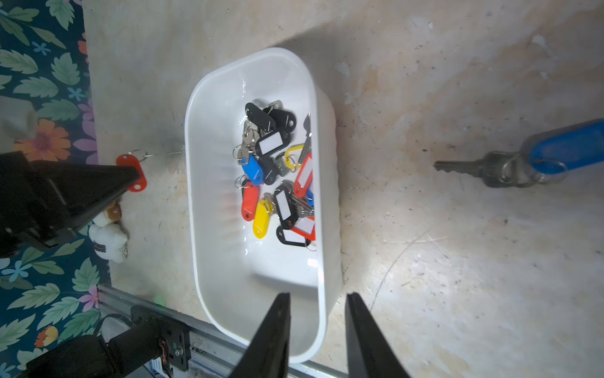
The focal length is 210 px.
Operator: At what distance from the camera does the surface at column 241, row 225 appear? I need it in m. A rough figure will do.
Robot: Roughly 0.28 metres from the viewpoint.
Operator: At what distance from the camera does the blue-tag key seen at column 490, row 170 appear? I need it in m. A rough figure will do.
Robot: Roughly 0.15 metres from the viewpoint.
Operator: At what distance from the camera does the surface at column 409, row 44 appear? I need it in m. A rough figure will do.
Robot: Roughly 0.18 metres from the viewpoint.
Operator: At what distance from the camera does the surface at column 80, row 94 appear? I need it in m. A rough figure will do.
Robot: Roughly 0.51 metres from the viewpoint.
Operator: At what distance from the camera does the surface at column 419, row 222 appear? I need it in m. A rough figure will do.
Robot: Roughly 0.18 metres from the viewpoint.
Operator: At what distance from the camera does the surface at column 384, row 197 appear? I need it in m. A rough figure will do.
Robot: Roughly 0.19 metres from the viewpoint.
